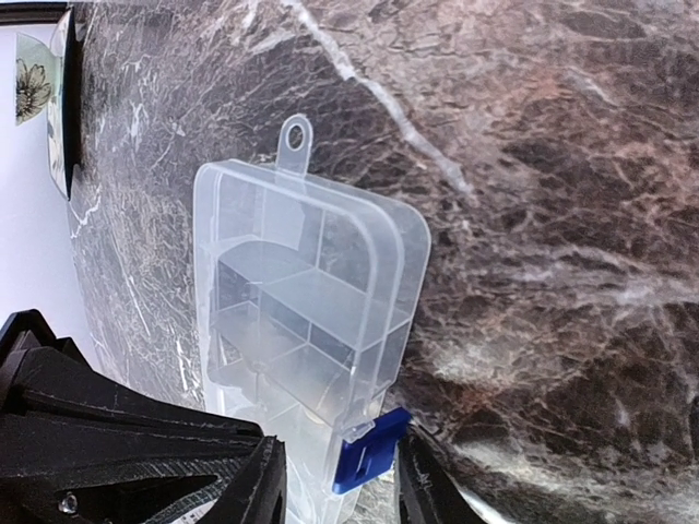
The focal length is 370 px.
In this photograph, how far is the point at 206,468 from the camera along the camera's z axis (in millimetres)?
87

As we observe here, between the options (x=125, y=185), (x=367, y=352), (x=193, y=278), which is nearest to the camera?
(x=367, y=352)

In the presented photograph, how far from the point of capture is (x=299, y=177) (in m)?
0.095

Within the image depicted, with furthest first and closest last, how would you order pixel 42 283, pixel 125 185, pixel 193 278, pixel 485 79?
pixel 42 283 → pixel 125 185 → pixel 193 278 → pixel 485 79

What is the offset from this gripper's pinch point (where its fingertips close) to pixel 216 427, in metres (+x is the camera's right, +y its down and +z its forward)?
(-0.035, -0.006, 0.001)

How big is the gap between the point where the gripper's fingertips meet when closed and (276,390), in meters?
0.033

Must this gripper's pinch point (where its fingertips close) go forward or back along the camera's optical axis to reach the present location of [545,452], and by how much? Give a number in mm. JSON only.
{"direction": "back", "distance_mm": 26}

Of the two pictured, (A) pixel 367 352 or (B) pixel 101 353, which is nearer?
(A) pixel 367 352

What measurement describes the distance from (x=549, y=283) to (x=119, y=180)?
0.253 meters

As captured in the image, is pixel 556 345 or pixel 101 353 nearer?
pixel 556 345

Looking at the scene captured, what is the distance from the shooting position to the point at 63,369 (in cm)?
9.0

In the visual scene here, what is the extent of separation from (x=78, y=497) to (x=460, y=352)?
115 millimetres

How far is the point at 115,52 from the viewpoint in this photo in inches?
7.79

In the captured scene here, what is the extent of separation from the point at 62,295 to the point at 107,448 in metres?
0.563

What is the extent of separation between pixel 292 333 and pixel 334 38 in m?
0.080

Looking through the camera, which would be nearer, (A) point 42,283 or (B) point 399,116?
(B) point 399,116

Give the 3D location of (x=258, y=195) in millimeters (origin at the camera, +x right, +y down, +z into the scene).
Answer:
(-22, -18, 101)

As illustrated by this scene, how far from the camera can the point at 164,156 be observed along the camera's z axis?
0.160m

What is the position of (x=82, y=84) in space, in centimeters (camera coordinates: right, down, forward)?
(-25.5, -17.7, 28.3)

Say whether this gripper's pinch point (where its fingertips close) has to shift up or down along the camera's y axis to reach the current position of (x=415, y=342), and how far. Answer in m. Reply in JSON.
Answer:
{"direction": "up", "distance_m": 0.033}

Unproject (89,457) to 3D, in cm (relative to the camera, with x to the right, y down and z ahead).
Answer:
(-6.3, 4.9, 7.1)

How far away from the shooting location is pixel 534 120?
57 millimetres

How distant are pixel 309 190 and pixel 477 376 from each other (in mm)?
57

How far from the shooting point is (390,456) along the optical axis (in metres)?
0.090

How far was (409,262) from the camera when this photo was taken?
0.255 ft

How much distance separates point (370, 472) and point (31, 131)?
0.637 meters

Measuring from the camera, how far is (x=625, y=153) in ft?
0.156
